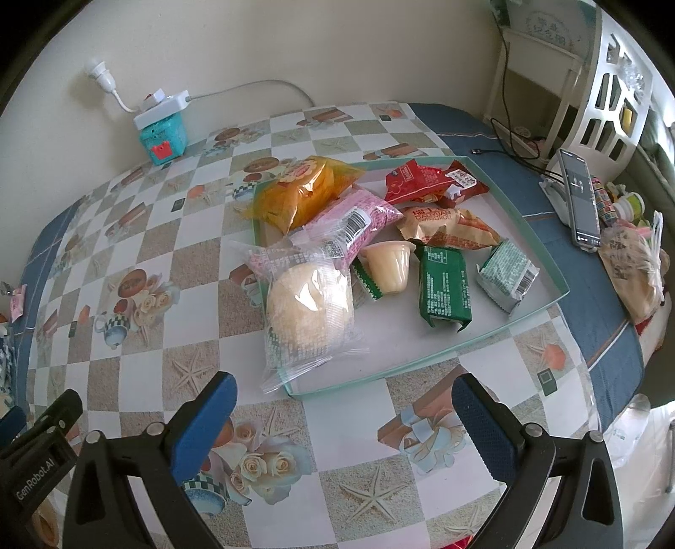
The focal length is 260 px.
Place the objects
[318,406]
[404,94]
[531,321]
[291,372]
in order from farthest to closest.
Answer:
[404,94] > [531,321] > [318,406] > [291,372]

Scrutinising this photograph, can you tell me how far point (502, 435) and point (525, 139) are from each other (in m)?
0.709

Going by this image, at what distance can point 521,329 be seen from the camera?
20.9 cm

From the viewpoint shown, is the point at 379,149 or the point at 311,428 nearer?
the point at 311,428

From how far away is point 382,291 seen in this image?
0.211m

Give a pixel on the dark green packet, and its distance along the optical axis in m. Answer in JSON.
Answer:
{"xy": [444, 287], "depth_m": 0.199}

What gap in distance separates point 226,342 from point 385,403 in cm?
14.2

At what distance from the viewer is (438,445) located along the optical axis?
162mm

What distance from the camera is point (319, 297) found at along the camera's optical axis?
0.155 meters

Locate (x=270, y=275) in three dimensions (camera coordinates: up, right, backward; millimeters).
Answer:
(14, -44, -156)

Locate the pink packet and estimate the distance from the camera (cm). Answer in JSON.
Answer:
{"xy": [352, 221], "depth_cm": 19.9}

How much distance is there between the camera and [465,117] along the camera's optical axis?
17.38 inches

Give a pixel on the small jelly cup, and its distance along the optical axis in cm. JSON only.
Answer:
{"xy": [390, 266], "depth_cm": 20.4}

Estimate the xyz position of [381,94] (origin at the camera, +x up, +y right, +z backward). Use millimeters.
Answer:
(446, 86, -438)

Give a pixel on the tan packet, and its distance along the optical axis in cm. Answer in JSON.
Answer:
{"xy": [448, 225], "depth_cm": 21.8}

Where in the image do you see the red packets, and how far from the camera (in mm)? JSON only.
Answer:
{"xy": [425, 182], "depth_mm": 223}

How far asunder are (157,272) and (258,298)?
143mm

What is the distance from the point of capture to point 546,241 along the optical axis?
0.871 ft

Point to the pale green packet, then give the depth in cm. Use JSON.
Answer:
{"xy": [507, 275], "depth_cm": 20.5}

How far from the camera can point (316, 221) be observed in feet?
0.652

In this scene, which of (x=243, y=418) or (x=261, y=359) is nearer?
(x=243, y=418)

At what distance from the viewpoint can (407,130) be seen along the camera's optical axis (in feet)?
1.249

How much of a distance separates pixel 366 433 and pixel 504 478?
129 millimetres
